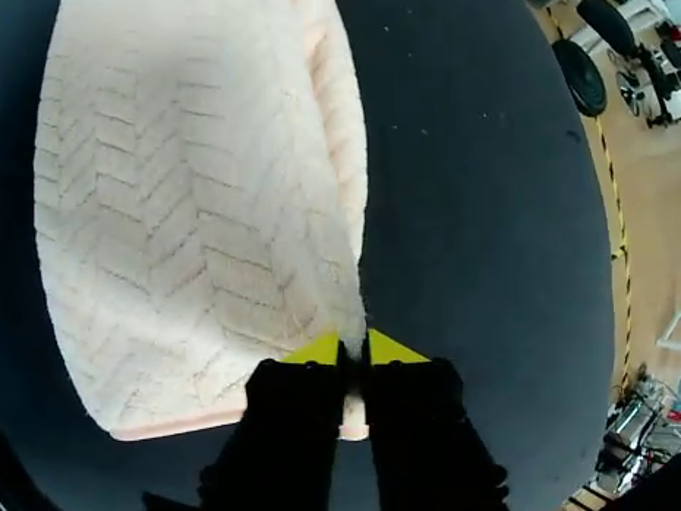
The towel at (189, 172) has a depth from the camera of thirteen centimetres.
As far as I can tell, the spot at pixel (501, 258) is eighteen centimetres from the camera.
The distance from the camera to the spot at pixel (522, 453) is nineteen centimetres.
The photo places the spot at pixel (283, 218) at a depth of thirteen centimetres.
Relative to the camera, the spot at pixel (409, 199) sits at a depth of seventeen centimetres.
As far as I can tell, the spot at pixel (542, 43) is eighteen centimetres from the camera.
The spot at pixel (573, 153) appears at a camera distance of nineteen centimetres.
